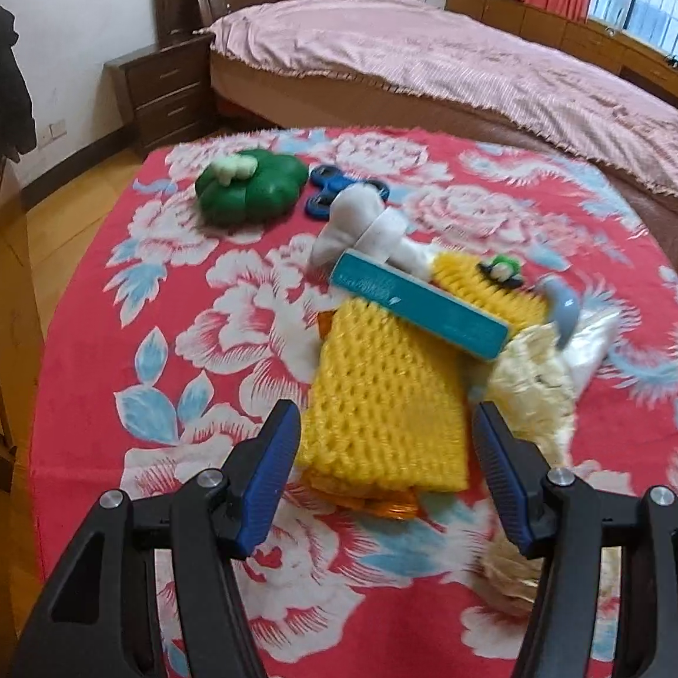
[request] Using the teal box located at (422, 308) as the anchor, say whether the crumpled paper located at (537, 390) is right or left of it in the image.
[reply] Right.
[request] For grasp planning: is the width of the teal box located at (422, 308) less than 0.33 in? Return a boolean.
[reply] False
